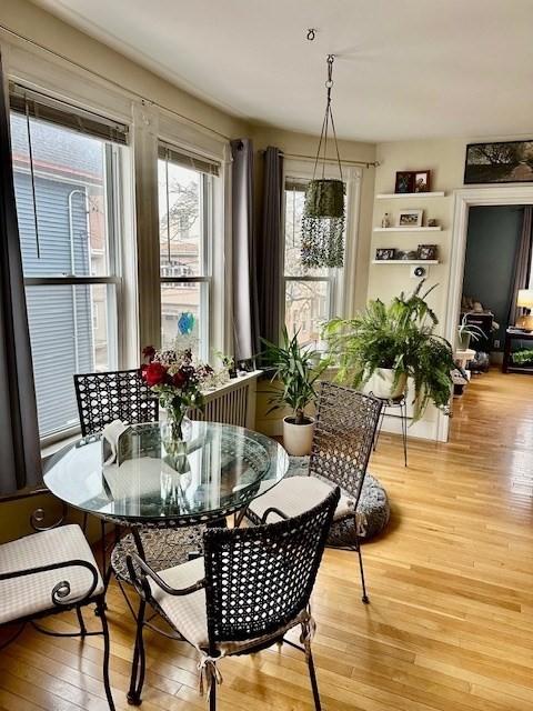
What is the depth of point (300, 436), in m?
3.969
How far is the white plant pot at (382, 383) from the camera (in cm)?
377.9
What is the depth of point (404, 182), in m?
4.371
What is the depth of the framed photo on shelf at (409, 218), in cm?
439.5
